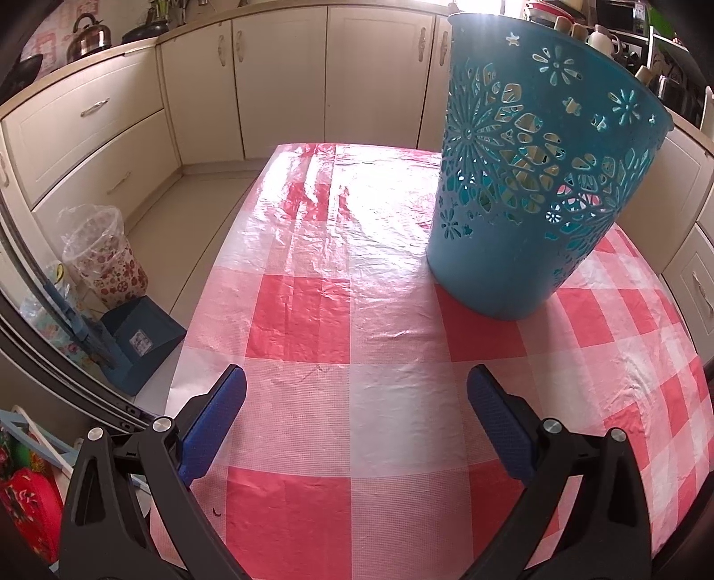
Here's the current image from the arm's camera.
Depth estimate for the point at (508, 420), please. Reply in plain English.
Approximately 7.6 cm.
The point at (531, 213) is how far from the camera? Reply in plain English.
Approximately 10.0 cm.
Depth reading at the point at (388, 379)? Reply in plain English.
I'd estimate 13.3 cm.
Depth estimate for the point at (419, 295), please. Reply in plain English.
17.0 cm, roughly.
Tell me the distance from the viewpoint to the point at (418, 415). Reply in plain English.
Looks like 12.2 cm.
